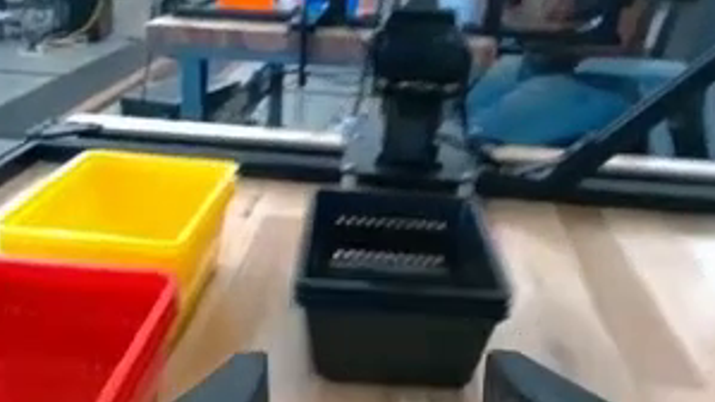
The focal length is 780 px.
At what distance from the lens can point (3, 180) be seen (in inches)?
27.54

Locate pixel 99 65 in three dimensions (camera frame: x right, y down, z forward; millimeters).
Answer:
(-1455, -755, 4332)

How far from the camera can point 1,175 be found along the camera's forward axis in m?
0.696

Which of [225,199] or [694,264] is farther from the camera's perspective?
[694,264]

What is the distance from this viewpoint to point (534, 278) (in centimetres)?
57.7

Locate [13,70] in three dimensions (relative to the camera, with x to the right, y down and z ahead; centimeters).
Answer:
(-190.3, -71.7, 422.1)

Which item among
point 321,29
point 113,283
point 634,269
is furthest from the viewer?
point 321,29

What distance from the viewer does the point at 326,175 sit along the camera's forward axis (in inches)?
29.85

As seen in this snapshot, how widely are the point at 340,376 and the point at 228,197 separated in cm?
17.2

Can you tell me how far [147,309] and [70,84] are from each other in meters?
3.943

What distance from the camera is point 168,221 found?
567 mm

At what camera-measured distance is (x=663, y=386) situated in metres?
0.449

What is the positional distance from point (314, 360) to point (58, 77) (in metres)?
4.119

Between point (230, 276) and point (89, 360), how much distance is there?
165 millimetres

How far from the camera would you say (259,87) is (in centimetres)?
217.4

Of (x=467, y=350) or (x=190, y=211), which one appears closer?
(x=467, y=350)

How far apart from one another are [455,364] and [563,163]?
36.4 centimetres

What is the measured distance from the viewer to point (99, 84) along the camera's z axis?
4032 mm

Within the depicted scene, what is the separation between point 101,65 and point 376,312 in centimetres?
427.1

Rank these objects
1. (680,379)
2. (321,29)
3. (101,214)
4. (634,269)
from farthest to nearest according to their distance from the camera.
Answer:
(321,29) > (634,269) > (101,214) > (680,379)

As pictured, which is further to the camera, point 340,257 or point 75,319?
point 340,257

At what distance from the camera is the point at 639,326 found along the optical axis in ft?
1.699

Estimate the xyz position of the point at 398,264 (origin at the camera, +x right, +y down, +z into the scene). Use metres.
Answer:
(0.028, 0.046, 0.562)
